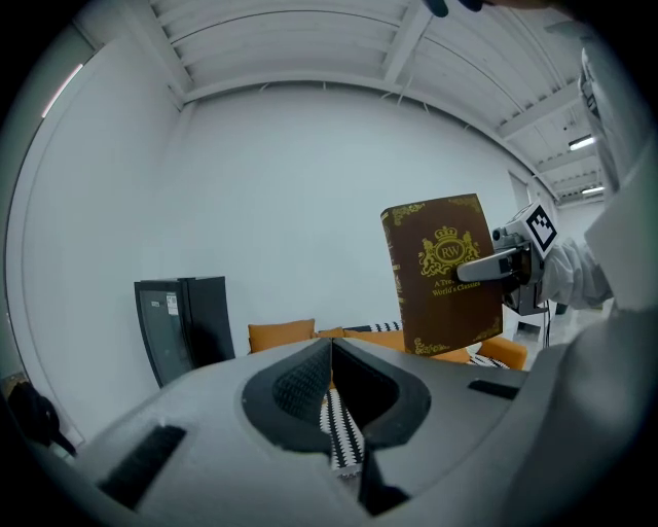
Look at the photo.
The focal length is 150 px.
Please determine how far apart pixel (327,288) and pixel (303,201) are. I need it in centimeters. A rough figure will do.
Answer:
59 centimeters
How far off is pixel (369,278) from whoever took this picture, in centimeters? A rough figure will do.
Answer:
100 centimeters
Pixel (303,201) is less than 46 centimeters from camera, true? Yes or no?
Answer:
No
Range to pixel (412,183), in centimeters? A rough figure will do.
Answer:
106 centimeters
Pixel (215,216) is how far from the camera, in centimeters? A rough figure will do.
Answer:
89 centimeters
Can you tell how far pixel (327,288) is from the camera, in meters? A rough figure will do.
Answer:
0.97 meters
